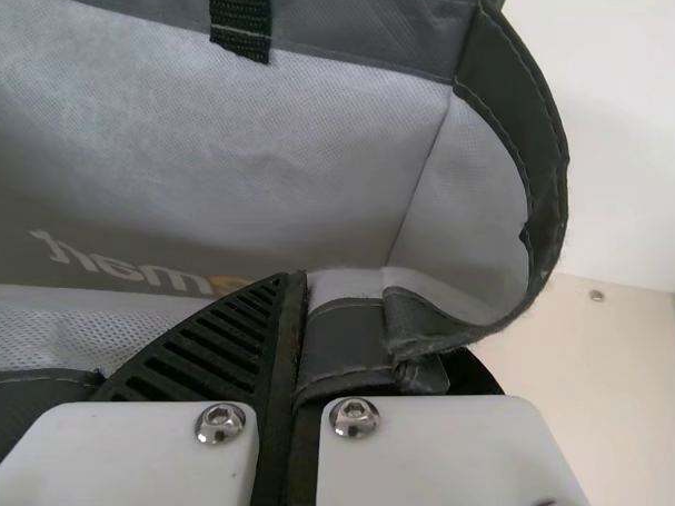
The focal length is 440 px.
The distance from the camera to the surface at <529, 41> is 11 in.
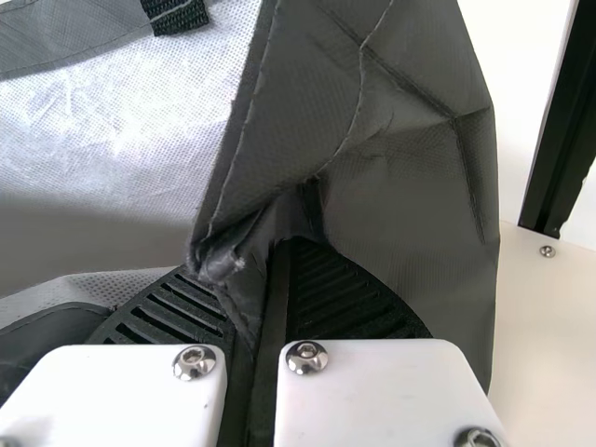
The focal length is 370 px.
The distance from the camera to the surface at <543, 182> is 13 in.
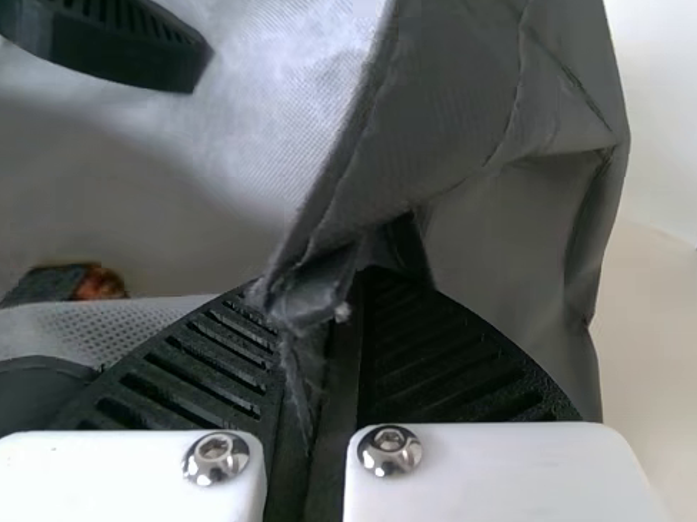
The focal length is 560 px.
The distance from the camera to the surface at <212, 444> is 3 in.
